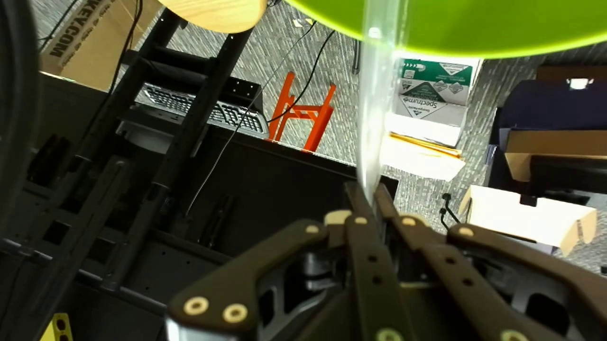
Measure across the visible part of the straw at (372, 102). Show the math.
True span ≈ 1.4 cm
Edges: (358, 101), (391, 104)
Span in pixels = √((391 - 358)² + (104 - 101)²) = 33 px
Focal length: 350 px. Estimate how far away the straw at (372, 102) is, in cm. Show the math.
Distance = focal length × true span / span in pixels = 350 × 1.4 / 33 = 14.8 cm
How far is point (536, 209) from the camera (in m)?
1.26
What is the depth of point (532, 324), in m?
0.07
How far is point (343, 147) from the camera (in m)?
2.86
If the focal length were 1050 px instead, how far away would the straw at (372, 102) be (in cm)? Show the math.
Distance = focal length × true span / span in pixels = 1050 × 1.4 / 33 = 44.5 cm
